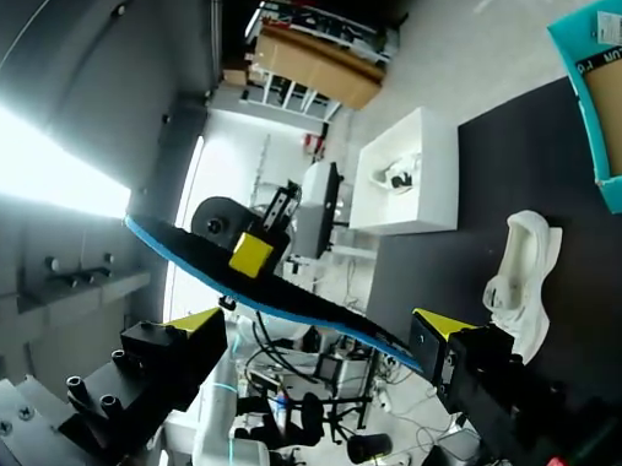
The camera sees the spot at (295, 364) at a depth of 2.2 metres.
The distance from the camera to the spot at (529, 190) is 0.4 metres.
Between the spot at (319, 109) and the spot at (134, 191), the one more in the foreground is the spot at (134, 191).
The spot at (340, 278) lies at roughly 3.2 metres from the camera.
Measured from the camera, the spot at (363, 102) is 3.4 metres away.
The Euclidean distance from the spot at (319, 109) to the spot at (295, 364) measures 4.6 metres.
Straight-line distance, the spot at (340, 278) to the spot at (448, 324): 3.2 metres.
